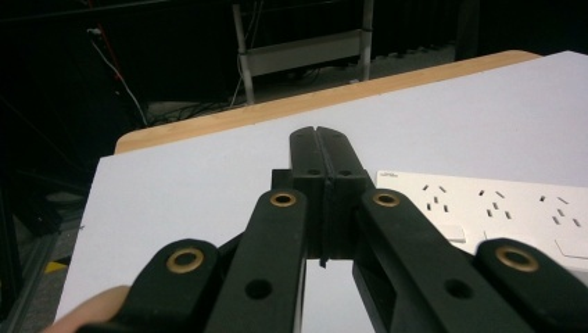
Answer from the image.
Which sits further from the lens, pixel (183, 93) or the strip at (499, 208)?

Pixel (183, 93).

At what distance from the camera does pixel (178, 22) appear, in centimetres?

180.8 cm.

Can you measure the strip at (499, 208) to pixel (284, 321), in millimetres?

256 mm.

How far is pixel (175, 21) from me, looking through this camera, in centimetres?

180.4 cm.

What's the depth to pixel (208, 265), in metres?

0.060 m.

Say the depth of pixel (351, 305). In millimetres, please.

209 mm.

